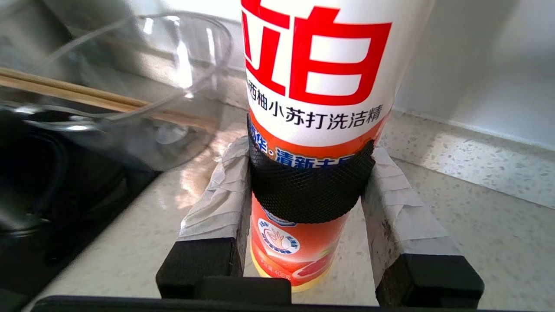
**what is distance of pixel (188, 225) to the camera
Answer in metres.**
From where the picture was taken, pixel (188, 225) is about 0.087 m away.

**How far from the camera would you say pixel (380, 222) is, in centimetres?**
Pixel (380, 222) appears at a camera distance of 10.0 cm.

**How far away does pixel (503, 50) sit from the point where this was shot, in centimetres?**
The camera is separated from pixel (503, 50) by 18.4 cm.

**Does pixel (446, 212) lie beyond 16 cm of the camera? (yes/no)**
yes

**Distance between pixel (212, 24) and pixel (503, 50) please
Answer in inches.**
The actual distance between pixel (212, 24) and pixel (503, 50) is close to 9.2 in.

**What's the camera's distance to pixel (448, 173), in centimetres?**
Pixel (448, 173) lies at roughly 24.0 cm from the camera.

